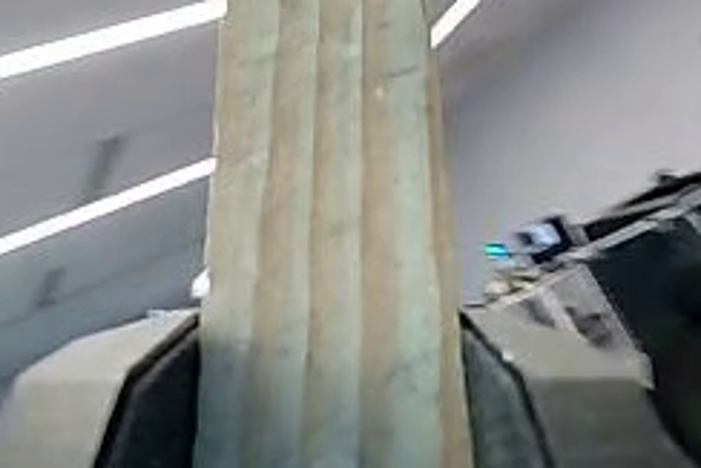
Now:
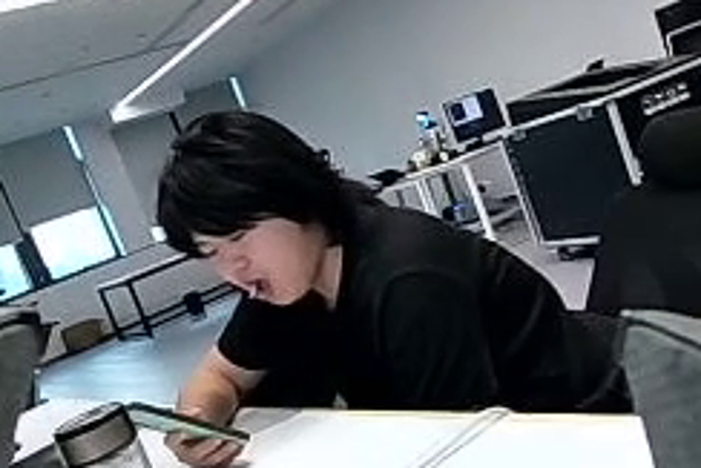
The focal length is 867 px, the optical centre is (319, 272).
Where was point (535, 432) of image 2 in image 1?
out of view
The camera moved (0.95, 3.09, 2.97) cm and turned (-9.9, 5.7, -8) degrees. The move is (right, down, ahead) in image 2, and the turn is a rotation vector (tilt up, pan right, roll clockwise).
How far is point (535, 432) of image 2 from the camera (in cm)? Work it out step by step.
Match in image 1: out of view, so can't triangulate
Estimated depth ≈ 82.9 cm
